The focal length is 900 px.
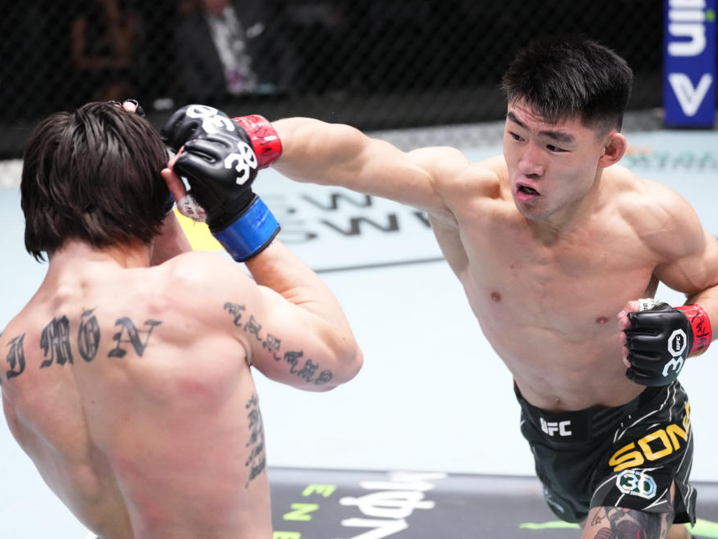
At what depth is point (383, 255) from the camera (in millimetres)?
4179

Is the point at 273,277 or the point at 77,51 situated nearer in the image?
the point at 273,277

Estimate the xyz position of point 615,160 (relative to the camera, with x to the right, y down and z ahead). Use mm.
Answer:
(495, -211, 1727)

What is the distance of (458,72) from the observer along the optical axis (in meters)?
7.44

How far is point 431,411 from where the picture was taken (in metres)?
2.78

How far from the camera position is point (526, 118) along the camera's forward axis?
164 centimetres

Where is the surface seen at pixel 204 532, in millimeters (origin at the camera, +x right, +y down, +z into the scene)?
(-210, 358, 1225)

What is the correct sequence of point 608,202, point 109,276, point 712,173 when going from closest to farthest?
point 109,276, point 608,202, point 712,173

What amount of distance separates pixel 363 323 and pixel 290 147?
1.91 metres

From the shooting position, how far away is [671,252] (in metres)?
1.77

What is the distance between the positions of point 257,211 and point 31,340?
1.17ft

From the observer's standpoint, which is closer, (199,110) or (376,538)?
(199,110)

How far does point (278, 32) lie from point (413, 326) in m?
4.15

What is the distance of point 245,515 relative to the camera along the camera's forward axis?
124cm

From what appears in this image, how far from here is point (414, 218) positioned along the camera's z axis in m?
4.67

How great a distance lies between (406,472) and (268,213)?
4.23 ft

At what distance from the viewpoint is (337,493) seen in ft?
7.60

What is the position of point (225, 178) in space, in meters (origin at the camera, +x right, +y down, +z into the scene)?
(-0.18, -0.13, 1.25)

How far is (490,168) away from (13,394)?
3.51 feet

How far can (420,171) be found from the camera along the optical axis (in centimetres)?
179

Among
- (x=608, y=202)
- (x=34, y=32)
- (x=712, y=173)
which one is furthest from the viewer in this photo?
(x=34, y=32)

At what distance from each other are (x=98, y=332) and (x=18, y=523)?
54.0 inches

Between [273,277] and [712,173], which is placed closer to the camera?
[273,277]
